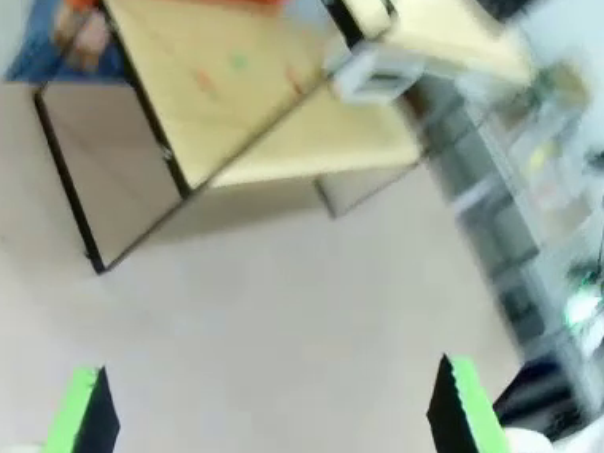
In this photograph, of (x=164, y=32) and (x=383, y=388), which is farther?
(x=383, y=388)

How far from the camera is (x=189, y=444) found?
19.11 inches

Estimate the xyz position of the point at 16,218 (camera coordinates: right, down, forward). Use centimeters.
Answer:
(-25.6, -0.8, 47.2)

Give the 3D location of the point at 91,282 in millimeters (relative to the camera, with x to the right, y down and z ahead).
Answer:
(-192, 51, 499)

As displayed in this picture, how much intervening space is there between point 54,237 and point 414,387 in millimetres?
530

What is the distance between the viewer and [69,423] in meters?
0.107

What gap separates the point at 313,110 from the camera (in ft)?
1.952

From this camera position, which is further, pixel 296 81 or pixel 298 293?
pixel 298 293

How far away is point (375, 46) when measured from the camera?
30.9 centimetres

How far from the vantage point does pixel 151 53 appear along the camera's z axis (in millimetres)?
448

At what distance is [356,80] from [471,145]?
1.869 metres

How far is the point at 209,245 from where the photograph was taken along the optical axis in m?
0.631

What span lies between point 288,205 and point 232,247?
14.1cm

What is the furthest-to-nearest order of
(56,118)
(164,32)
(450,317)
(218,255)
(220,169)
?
1. (450,317)
2. (218,255)
3. (56,118)
4. (164,32)
5. (220,169)

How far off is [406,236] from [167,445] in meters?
0.614

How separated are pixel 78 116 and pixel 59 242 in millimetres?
157

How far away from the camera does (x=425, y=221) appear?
1.056m

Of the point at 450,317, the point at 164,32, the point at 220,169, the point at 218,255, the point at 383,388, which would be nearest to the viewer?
the point at 220,169

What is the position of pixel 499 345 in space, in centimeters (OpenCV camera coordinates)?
(38.1, 22.5, 104.1)

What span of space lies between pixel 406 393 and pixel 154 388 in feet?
1.300

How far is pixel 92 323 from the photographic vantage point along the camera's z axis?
1.567ft

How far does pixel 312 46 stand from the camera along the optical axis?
2.175ft
